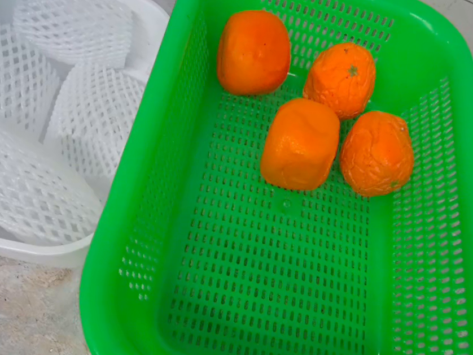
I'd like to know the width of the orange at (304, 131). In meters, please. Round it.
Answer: Roughly 0.06 m
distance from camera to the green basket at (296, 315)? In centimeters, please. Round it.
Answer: Roughly 33 cm
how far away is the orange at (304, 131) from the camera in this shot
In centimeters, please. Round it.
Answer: Roughly 33 cm
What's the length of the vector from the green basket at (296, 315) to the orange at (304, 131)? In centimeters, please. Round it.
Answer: Roughly 15 cm
